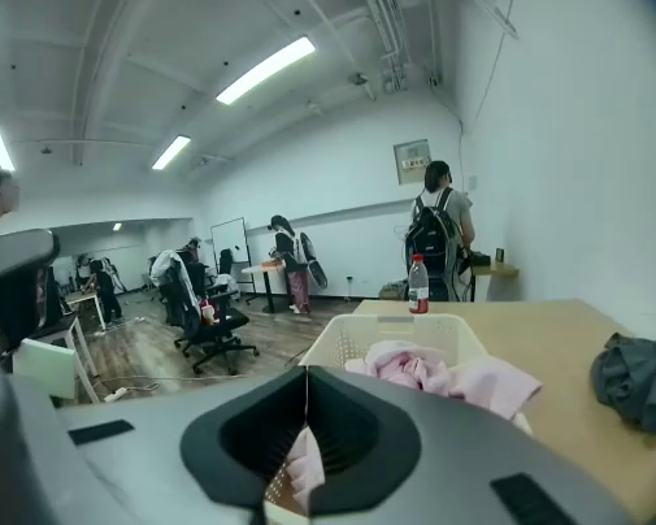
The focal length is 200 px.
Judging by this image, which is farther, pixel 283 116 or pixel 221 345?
pixel 283 116

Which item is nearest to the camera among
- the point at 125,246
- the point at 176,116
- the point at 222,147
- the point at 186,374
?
the point at 186,374

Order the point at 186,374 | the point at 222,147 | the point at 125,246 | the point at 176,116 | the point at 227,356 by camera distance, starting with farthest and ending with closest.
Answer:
1. the point at 125,246
2. the point at 222,147
3. the point at 176,116
4. the point at 227,356
5. the point at 186,374

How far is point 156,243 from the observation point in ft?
15.762

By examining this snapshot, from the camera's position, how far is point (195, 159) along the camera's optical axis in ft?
11.114

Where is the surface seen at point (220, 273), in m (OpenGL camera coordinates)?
(-2.330, -0.234, -3.872)

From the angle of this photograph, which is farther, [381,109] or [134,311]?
[134,311]

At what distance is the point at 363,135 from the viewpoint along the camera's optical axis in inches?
101.91

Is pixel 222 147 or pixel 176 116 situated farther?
pixel 222 147

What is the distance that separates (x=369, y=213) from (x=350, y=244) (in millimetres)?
569

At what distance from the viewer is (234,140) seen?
3.023 metres

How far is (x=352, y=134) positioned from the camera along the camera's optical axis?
2636mm

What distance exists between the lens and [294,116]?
8.841ft

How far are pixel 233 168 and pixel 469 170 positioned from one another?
414.5 cm

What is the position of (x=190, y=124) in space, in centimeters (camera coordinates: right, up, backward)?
(-215.4, 227.6, -234.4)

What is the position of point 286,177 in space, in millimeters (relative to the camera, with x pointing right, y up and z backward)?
(-699, 1483, -3205)

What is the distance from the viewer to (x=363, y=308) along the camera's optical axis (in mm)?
830

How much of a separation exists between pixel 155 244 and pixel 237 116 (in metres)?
4.906

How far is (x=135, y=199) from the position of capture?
121.22 inches

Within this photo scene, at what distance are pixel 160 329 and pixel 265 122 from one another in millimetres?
3809

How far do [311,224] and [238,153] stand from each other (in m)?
2.214

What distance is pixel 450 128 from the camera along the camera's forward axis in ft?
6.856

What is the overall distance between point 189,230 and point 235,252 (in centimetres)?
229.8
